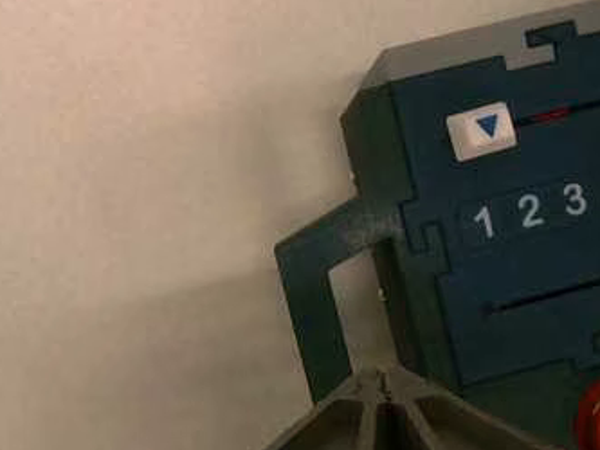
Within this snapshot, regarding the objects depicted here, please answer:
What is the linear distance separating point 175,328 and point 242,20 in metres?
0.133

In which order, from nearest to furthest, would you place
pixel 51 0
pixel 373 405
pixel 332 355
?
pixel 373 405
pixel 332 355
pixel 51 0

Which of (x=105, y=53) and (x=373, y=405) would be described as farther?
(x=105, y=53)

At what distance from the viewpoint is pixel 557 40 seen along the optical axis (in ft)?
0.815

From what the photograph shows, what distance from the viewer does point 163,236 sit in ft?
1.096

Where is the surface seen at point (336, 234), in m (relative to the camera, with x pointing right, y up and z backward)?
(0.012, -0.003, -0.248)

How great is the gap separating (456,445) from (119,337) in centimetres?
25.6

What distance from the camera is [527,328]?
0.820 ft

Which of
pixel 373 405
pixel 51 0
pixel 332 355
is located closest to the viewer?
pixel 373 405

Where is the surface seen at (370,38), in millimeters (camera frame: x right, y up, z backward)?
(30, 79, -334)

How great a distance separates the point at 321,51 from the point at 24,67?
124mm

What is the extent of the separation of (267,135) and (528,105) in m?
0.122

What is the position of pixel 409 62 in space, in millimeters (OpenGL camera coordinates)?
(35, 51, -247)

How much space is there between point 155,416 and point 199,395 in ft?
0.068

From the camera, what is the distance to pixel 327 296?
0.815 ft

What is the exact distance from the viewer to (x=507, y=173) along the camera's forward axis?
249mm

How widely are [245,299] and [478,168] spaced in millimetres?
128

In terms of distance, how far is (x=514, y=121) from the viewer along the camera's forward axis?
248 millimetres

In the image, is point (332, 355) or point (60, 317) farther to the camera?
point (60, 317)

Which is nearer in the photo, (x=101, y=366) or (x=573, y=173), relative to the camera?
(x=573, y=173)

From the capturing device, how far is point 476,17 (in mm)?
334

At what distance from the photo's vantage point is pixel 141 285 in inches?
13.16

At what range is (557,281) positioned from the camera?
0.250 metres
